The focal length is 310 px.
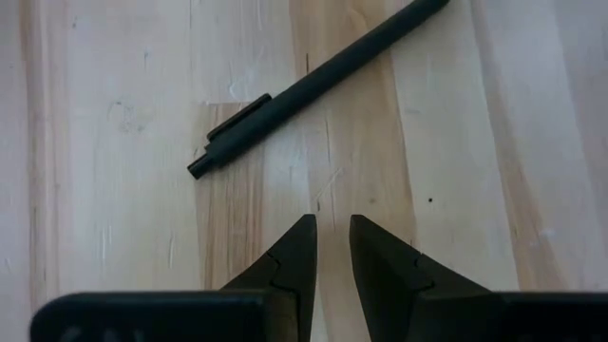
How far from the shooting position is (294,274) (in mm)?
64

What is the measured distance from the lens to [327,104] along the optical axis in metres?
0.129

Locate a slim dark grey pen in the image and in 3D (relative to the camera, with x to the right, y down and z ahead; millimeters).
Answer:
(313,84), at (3, -37, 124)

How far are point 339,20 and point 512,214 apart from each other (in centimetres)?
11.5

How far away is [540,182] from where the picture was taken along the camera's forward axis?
140 millimetres

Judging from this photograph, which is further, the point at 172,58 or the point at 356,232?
the point at 172,58

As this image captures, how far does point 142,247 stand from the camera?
0.366 feet

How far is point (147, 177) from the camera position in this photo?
115 millimetres

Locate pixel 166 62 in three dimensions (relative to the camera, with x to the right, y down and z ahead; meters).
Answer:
(-0.055, -0.045, 0.121)

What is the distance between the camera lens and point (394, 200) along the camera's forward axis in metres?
0.128

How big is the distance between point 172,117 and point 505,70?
0.497 ft

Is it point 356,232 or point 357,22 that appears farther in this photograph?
point 357,22

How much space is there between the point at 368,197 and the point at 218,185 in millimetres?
60

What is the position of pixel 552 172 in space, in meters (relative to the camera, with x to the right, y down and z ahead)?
(0.114, -0.001, 0.141)

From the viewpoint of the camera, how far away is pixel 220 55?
0.125 metres

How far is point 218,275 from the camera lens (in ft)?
0.375

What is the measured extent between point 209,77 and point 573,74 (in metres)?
0.173

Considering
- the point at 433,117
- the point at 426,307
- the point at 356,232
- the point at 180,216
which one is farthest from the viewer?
the point at 433,117
